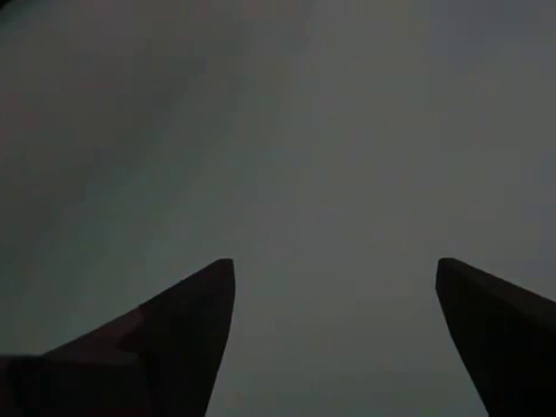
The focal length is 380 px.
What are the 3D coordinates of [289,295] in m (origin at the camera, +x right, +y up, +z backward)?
(0.006, -0.046, -0.196)

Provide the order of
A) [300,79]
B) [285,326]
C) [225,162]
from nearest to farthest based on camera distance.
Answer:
[285,326]
[225,162]
[300,79]

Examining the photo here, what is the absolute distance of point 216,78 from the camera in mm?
281

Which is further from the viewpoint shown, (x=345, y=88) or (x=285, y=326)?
(x=345, y=88)

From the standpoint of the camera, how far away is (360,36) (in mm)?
293

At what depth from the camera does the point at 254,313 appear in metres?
0.193

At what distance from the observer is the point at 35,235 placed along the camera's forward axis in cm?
22.6

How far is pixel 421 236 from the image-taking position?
0.674ft

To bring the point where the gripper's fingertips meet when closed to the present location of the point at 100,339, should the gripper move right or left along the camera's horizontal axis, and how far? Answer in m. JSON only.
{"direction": "left", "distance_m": 0.047}

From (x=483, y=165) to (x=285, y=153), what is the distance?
0.125m

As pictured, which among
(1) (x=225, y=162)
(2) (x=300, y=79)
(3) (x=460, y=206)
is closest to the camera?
(3) (x=460, y=206)

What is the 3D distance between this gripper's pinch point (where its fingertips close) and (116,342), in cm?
6.3

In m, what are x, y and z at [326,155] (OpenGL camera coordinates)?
(0.031, 0.034, -0.238)

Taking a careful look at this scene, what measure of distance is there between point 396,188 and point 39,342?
0.685 feet

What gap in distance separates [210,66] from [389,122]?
0.141 m

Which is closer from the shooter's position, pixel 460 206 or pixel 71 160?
pixel 460 206

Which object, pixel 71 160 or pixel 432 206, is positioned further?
pixel 71 160

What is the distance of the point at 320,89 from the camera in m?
0.268

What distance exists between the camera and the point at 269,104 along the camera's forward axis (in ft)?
0.865

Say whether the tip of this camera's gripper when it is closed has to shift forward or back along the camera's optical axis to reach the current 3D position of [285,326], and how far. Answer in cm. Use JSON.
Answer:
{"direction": "forward", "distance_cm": 7.9}

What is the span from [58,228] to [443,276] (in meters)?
0.215

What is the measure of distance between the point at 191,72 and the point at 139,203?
0.115 metres

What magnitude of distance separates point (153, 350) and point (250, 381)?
12.7cm

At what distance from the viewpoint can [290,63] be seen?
0.932 ft

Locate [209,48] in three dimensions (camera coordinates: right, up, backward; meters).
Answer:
(-0.053, 0.126, -0.299)

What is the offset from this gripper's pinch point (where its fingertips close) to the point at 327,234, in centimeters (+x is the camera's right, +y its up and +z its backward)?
(1.1, 0.5, -10.3)

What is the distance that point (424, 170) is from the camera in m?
0.227
